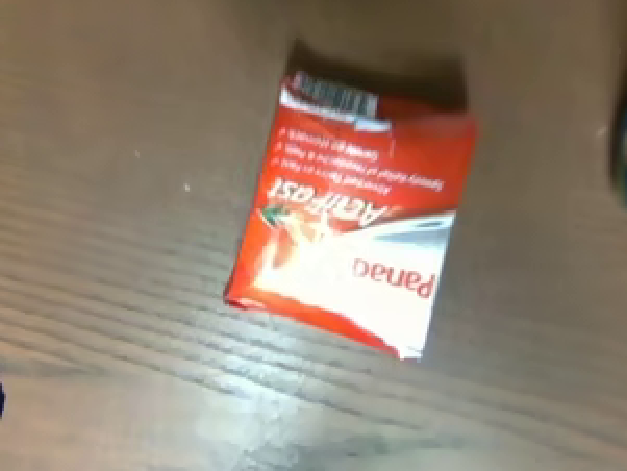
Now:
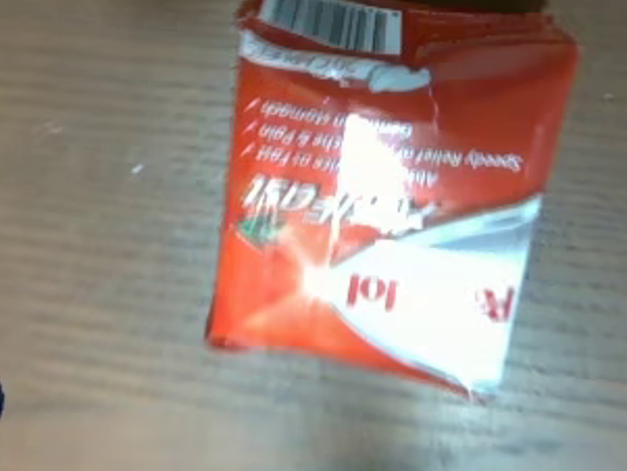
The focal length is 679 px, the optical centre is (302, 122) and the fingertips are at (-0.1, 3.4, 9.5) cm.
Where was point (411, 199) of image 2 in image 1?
[373, 202]
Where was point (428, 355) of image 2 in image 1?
[374, 321]
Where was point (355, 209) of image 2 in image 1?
[337, 206]
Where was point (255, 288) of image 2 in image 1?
[265, 257]
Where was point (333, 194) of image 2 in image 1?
[324, 194]
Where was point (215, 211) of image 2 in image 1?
[236, 221]
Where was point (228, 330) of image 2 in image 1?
[241, 290]
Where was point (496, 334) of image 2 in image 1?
[422, 307]
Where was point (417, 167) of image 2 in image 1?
[378, 181]
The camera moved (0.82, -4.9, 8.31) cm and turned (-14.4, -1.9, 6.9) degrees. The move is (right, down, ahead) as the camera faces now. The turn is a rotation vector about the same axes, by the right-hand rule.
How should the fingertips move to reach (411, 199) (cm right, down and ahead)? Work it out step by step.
Same point in image 1: (373, 202)
Lens distortion: small
Corrected for the turn = (373, 202) rotated by (14.4, 1.9, -6.9) degrees = (395, 20)
Shift in y = 20 - 199 = -179 px
Pixels from centre = 20 - 122 = -102 px
Depth = (focal length × move down - pixels from centre × move ahead) / shift = (679 × (-4.9) - (-102) × 8.31) / (-179) = (-3327.1 - (-847.62)) / (-179) = -2479.48 / (-179) = 13.9 cm
Right of the camera = (x - centre x) × depth / focal length = (411 - 302) × 13.9 / 679 = 2.2 cm
Down from the camera = (y - centre y) × depth / focal length = (199 - 122) × 13.9 / 679 = 1.6 cm
Offset = (right, down, depth) - fingertips = (2.2, 1.6, 13.9) - (-0.1, 3.4, 9.5) = (2.3, -1.8, 4.4) cm
Would closing now pinch that exact spot? no
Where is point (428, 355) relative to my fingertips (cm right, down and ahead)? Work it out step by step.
Same point in image 1: (374, 321)
Lens distortion: small
Corrected for the turn = (374, 321) rotated by (14.4, 1.9, -6.9) degrees = (406, 135)
Shift in y = 135 - 355 = -220 px
Pixels from centre = 135 - 122 = 13 px
Depth = (focal length × move down - pixels from centre × move ahead) / shift = (679 × (-4.9) - 13 × 8.31) / (-220) = (-3327.1 - 108.03) / (-220) = -3435.13 / (-220) = 15.6 cm
Right of the camera = (x - centre x) × depth / focal length = (428 - 302) × 15.6 / 679 = 2.9 cm
Down from the camera = (y - centre y) × depth / focal length = (355 - 122) × 15.6 / 679 = 5.4 cm
Offset = (right, down, depth) - fingertips = (2.9, 5.4, 15.6) - (-0.1, 3.4, 9.5) = (3.0, 2.0, 6.1) cm
Would closing now pinch that exact spot? no
